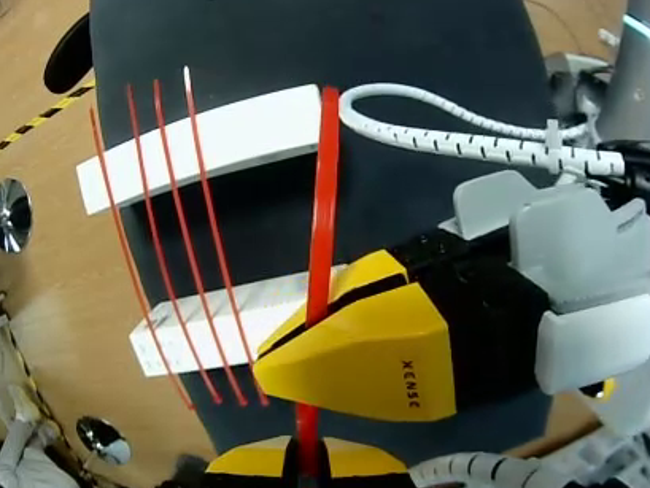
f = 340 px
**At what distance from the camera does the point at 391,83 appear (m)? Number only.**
0.417

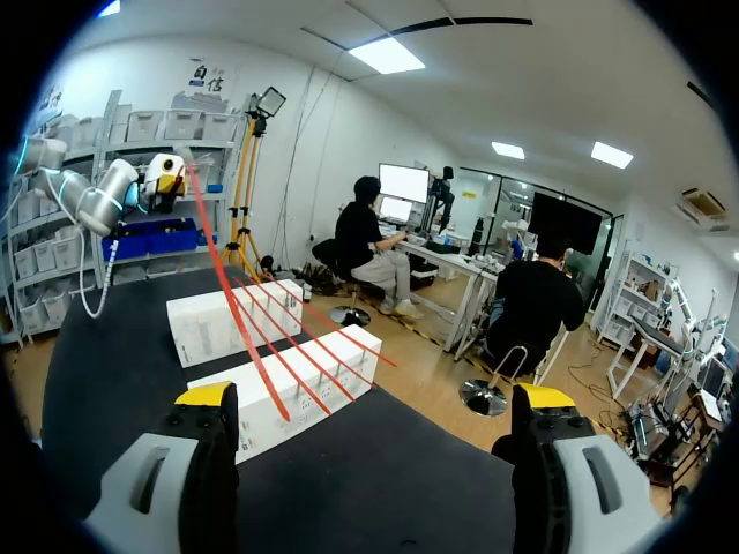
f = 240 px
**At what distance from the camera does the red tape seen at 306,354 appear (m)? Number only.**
0.301

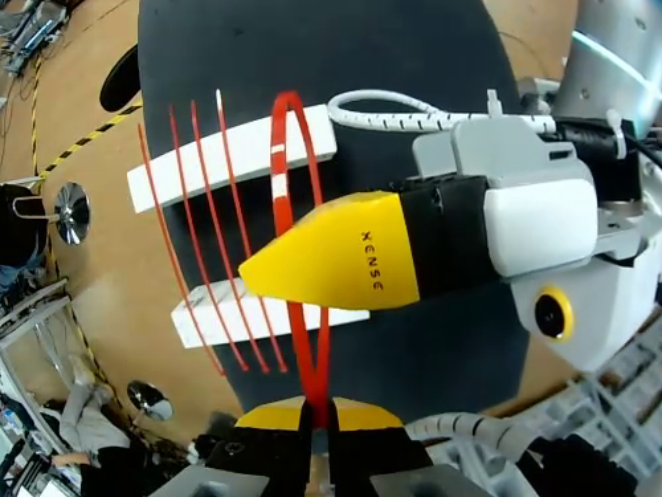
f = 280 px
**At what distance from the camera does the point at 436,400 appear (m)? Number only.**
0.545

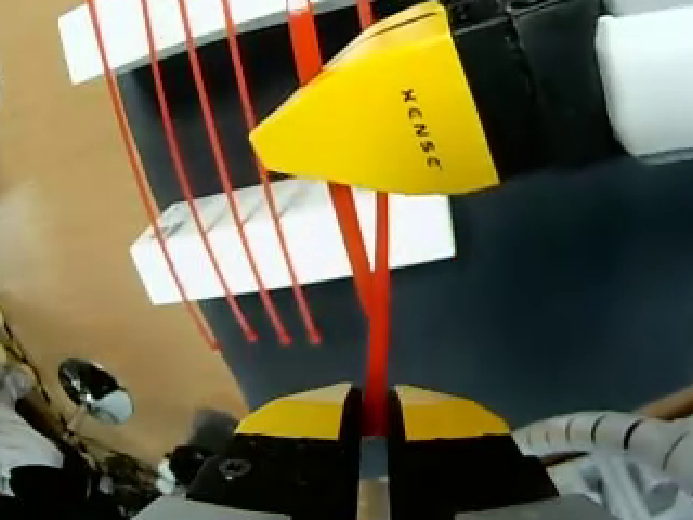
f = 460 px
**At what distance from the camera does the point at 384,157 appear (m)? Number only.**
0.074

